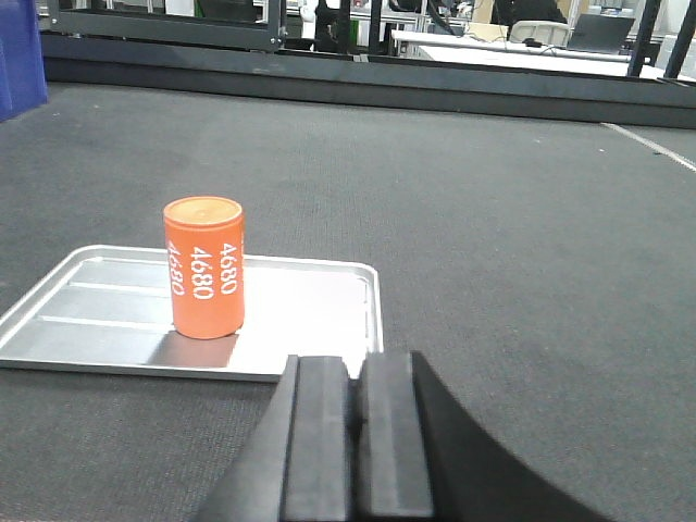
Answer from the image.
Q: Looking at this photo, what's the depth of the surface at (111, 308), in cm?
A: 36.1 cm
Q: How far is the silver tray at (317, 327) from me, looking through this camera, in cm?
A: 36.1 cm
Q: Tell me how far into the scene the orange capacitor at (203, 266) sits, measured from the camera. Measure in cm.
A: 32.2 cm
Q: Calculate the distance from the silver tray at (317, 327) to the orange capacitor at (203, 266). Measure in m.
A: 0.087 m
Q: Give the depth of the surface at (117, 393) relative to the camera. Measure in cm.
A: 29.6 cm
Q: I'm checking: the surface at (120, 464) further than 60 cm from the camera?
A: no
